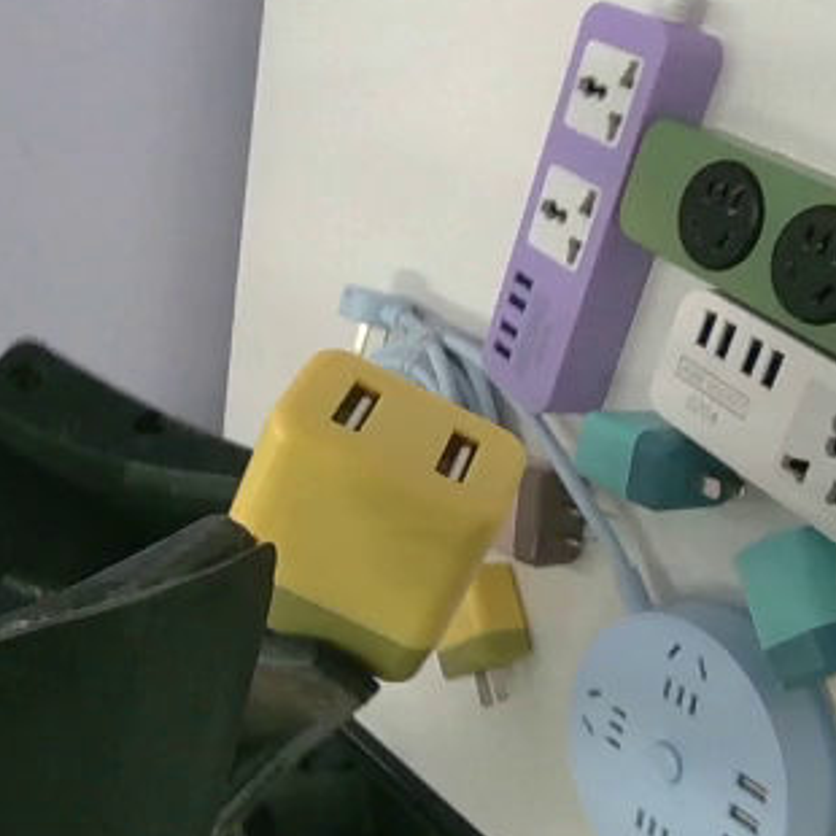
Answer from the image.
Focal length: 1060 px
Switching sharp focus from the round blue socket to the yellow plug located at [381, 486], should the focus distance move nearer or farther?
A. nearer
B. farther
A
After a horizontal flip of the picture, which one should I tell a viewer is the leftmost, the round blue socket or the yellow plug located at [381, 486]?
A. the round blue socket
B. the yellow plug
A
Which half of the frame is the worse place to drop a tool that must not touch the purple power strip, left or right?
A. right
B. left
A
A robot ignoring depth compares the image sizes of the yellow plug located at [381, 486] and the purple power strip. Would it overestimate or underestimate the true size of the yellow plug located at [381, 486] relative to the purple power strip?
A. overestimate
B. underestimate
A
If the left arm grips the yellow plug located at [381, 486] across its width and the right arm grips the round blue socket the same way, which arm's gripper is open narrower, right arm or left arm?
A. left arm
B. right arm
A
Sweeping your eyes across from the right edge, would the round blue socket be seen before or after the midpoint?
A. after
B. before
B
